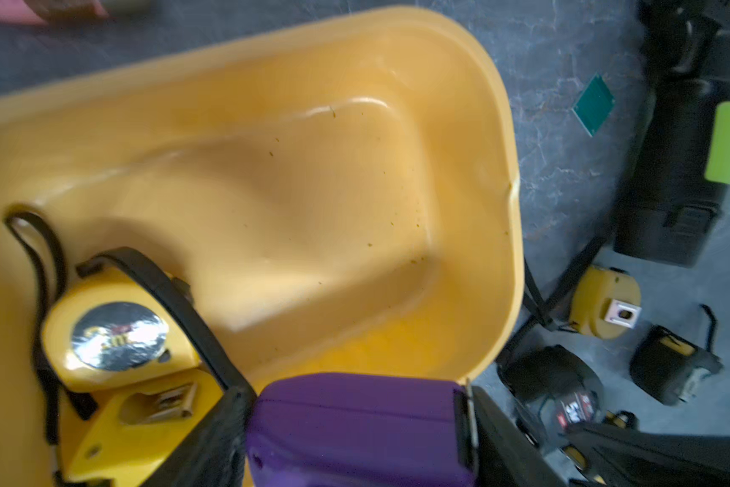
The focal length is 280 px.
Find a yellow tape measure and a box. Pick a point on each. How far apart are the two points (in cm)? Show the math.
Yellow tape measure: pixel (603, 303), depth: about 23.5 cm
Box: pixel (336, 176), depth: about 17.4 cm
Difference across the image: about 23.4 cm
Depth difference = 23.5 - 17.4 = 6.1 cm
Total distance = sqrt(difference across the image^2 + depth difference^2) = sqrt(23.4^2 + 6.1^2) = 24.2 cm
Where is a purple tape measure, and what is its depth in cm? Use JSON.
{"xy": [358, 430], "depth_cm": 7.5}
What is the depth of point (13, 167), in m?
0.13
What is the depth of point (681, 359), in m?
0.27
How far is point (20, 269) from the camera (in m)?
0.14
